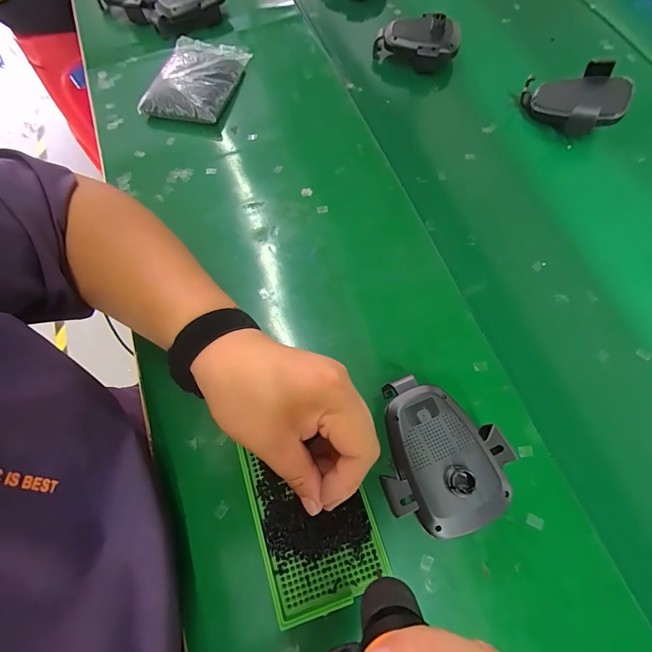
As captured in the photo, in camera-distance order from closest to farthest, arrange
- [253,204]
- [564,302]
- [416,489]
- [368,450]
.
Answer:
1. [368,450]
2. [416,489]
3. [564,302]
4. [253,204]

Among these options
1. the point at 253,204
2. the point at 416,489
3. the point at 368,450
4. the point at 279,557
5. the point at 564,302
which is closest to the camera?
the point at 368,450

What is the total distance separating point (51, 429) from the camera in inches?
8.39

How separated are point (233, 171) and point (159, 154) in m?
0.114

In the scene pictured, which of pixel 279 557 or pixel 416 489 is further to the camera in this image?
pixel 279 557

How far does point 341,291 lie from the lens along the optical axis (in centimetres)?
36.6

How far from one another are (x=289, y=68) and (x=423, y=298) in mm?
395

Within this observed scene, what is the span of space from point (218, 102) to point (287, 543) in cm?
51.1

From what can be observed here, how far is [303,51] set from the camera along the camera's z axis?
19.48 inches

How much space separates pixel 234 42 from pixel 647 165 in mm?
572

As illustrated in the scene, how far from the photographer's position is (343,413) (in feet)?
0.649

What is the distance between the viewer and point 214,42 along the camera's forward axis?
498mm

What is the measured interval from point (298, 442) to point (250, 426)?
0.031 m

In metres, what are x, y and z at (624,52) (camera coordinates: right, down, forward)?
(0.416, -0.381, 0.474)

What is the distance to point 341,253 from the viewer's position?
0.381 meters

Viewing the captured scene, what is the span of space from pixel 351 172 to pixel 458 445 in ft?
1.090

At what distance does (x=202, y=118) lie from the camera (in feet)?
1.431

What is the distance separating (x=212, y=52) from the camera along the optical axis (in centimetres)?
47.5

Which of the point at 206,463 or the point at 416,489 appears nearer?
the point at 416,489

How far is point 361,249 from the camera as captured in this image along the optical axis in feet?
1.269

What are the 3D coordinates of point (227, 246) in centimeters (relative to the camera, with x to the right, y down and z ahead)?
(-11.1, -9.0, 38.5)

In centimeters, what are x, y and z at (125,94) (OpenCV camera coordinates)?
(-27.2, -31.5, 46.3)

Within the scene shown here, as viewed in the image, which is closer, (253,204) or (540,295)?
(540,295)
